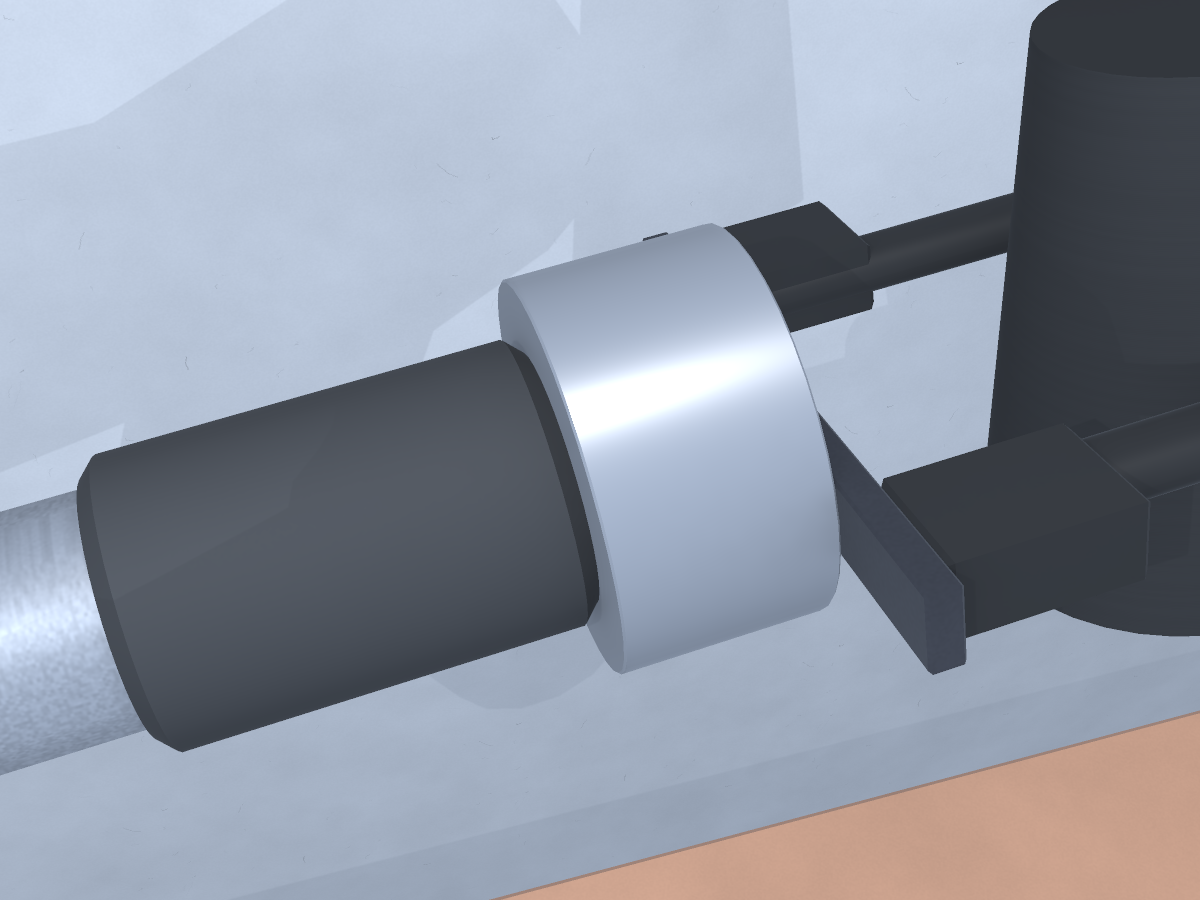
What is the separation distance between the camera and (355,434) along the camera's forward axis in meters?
0.241

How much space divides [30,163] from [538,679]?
326 mm

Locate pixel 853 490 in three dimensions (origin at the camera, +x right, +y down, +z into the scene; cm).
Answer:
(3.8, 0.6, 23.7)

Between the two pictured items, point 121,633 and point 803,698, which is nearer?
point 121,633

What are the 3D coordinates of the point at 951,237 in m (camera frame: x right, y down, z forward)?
(0.069, -0.042, 0.308)

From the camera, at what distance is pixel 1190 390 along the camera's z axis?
260 mm

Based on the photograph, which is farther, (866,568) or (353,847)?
(353,847)

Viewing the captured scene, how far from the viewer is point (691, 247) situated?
252 millimetres

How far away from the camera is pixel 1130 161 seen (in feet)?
0.808

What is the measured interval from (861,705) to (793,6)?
0.400 metres

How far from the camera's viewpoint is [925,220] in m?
0.313

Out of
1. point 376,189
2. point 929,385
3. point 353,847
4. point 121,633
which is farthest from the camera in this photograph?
point 353,847

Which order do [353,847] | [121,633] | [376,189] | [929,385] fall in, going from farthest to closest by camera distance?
[353,847]
[929,385]
[376,189]
[121,633]

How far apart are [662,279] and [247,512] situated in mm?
73

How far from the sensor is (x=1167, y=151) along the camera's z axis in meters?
0.243

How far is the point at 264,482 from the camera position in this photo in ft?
0.777

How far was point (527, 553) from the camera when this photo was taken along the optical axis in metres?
0.241

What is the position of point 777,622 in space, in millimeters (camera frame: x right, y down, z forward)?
(30, 29, 261)

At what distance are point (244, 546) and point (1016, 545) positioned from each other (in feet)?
0.368

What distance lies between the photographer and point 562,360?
0.236m

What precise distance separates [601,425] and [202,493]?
2.40 inches

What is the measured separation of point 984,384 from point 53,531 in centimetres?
45.1
